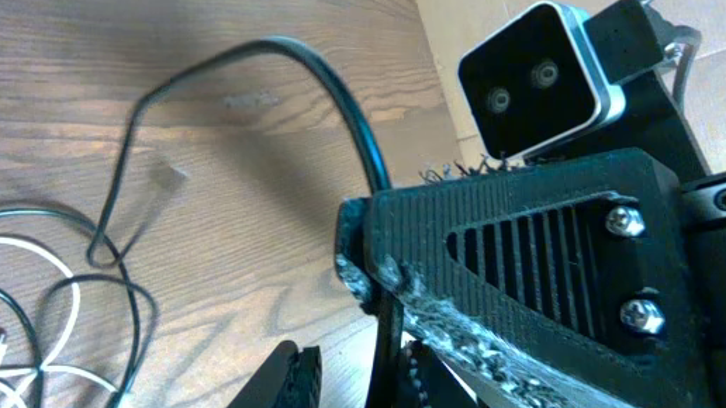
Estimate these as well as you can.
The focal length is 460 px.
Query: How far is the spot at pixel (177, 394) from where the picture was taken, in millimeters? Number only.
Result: 404
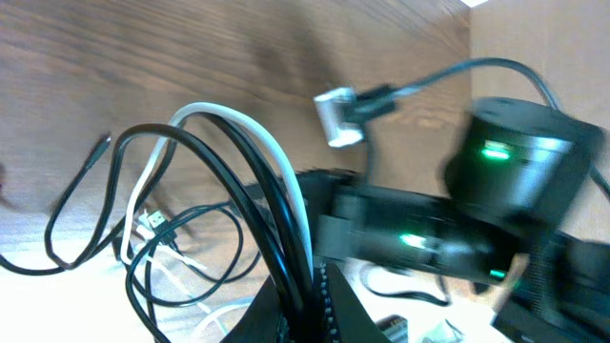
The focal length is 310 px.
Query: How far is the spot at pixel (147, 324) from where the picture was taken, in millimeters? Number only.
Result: 329
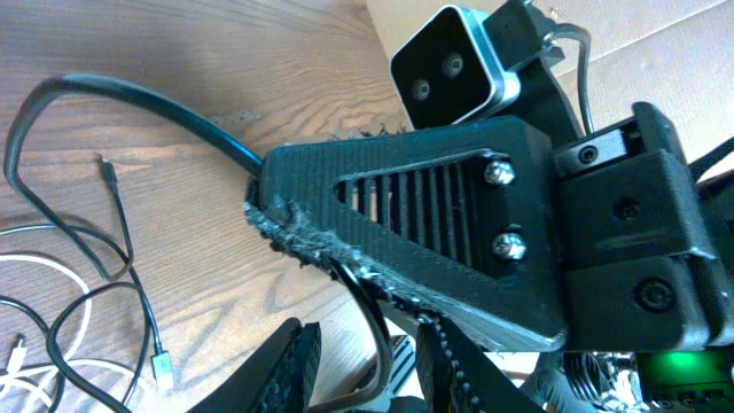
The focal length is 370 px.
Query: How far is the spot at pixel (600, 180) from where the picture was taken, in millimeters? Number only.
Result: 100
